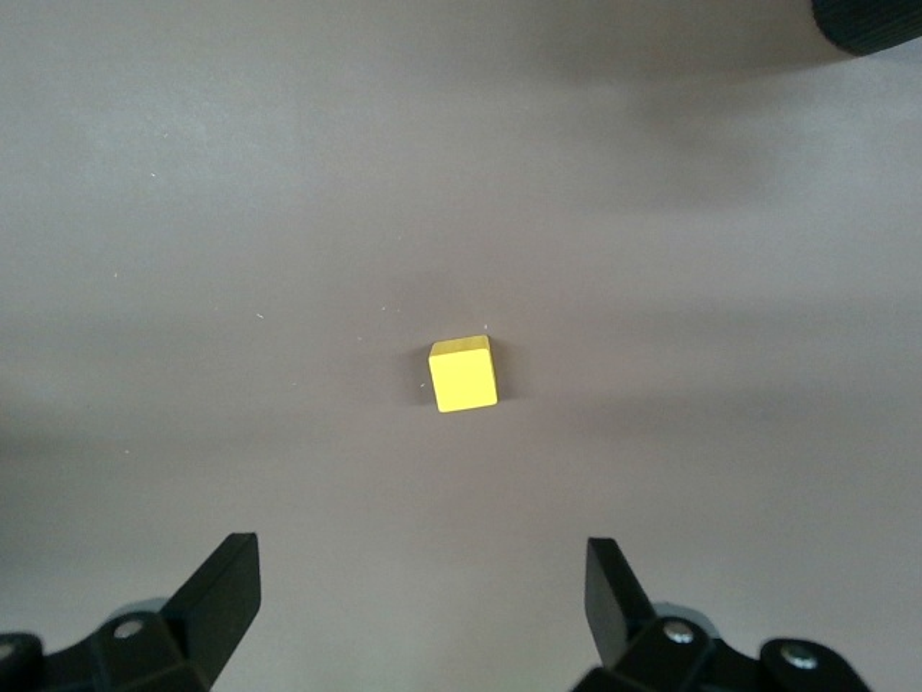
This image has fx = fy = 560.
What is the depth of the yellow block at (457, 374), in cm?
45.7
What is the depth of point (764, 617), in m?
0.57
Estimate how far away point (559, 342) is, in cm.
49.8
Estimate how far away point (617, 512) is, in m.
0.54
